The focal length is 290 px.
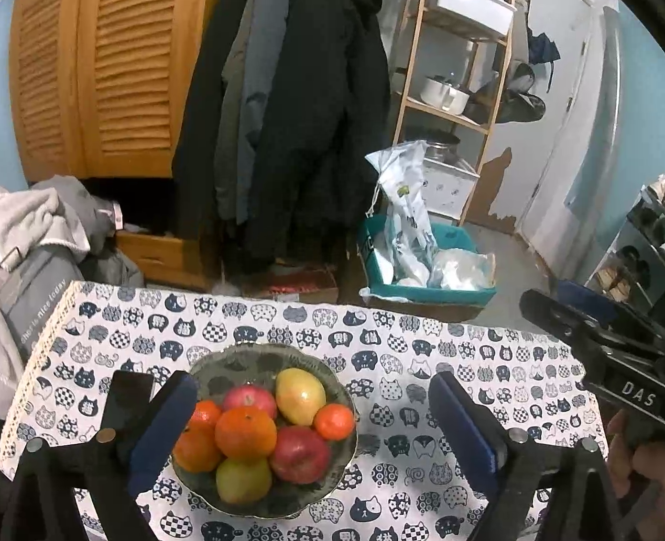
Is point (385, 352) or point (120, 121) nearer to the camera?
point (385, 352)

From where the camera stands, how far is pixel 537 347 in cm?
52.4

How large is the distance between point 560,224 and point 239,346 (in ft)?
6.498

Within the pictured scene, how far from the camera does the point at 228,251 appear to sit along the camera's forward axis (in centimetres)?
92.8

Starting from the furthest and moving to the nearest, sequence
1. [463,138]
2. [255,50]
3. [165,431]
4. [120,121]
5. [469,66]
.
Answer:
1. [463,138]
2. [469,66]
3. [120,121]
4. [255,50]
5. [165,431]

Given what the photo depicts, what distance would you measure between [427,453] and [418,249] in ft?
1.560

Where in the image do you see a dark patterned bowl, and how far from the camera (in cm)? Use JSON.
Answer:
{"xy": [342, 393], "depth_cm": 35.6}

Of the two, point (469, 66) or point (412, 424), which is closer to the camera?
point (412, 424)

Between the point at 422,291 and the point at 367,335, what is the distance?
9.30 inches

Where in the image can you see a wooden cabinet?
(98,72)

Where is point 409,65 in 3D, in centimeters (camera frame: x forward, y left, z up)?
(63.7, -21.8, 55.8)

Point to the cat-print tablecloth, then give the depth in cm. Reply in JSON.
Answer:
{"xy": [409, 350], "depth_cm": 47.6}

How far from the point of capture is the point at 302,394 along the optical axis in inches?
13.21

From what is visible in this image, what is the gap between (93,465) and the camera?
0.148 feet

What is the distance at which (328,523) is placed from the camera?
0.835ft

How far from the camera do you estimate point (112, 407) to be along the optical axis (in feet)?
0.972

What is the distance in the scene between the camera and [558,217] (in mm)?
1475

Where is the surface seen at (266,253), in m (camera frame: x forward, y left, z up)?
(0.659, 0.150, 0.040)

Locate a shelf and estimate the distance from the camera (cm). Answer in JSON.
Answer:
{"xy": [457, 62], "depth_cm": 81.7}

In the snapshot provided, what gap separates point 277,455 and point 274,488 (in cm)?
6.5

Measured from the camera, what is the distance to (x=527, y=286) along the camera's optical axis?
140.9 centimetres
